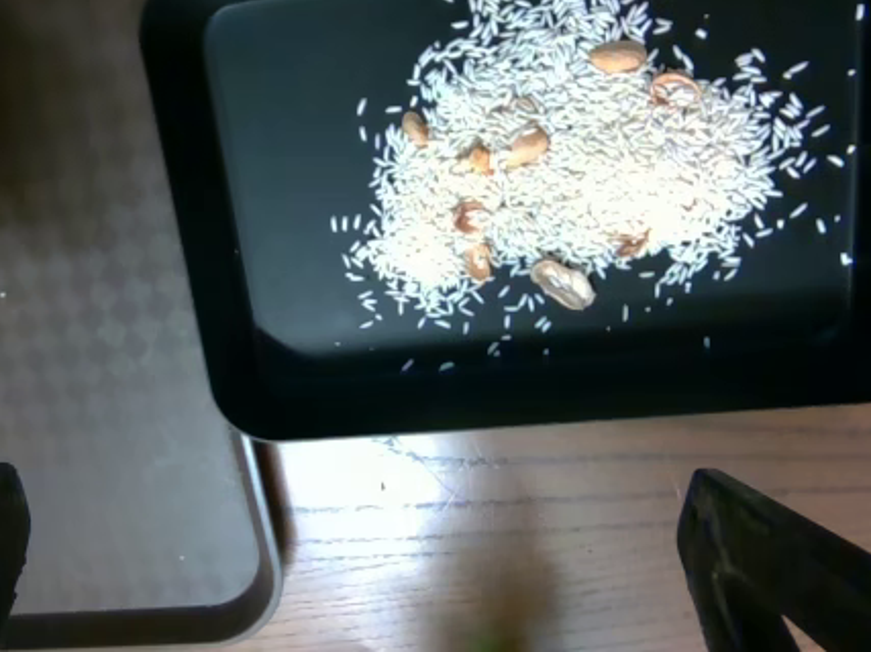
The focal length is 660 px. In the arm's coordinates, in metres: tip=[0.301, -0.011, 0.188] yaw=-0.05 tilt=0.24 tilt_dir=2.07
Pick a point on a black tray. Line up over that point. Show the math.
Black tray: pixel (290, 29)
Going straight down, the gripper lands at: (404, 261)
Error right in the picture ≈ -0.048 m
Error up in the picture ≈ 0.094 m
Picture right, in the arm's axes = (cos(yaw), sin(yaw)) = (cos(-0.05), sin(-0.05)) = (0.999, -0.050)
Picture up, in the arm's axes = (-sin(yaw), cos(yaw)) = (0.050, 0.999)
Move = error right × picture right + error up × picture up = -0.048 × (0.999, -0.050) + 0.094 × (0.050, 0.999) = (-0.043, 0.096) m
Target = tip + move = (0.301, -0.011) + (-0.043, 0.096) = (0.258, 0.085) m
Distance to move = √((-0.043)² + 0.096²) = 0.105 m
Lined up to begin with (within 0.02 m)? 0.105 ≥ 0.02, so no
